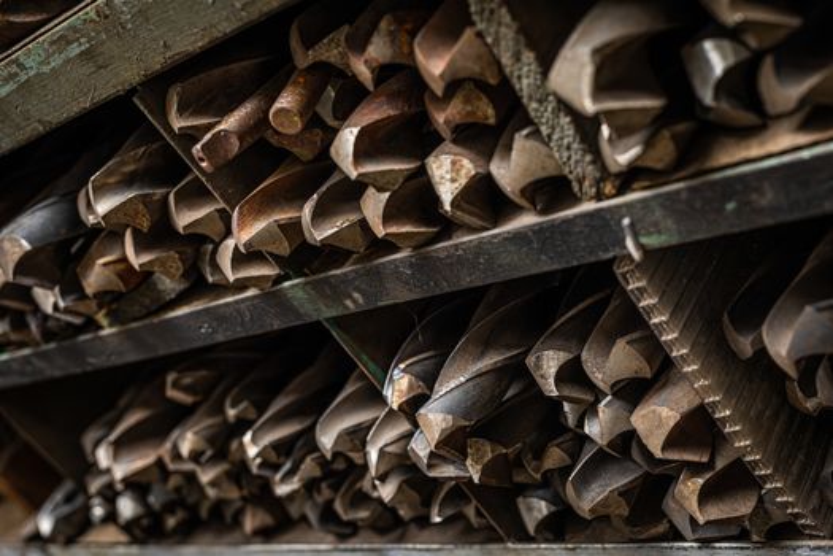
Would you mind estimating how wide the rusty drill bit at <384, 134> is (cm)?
2.5
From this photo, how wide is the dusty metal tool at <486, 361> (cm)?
2.1
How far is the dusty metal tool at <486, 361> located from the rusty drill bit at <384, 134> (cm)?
8.3
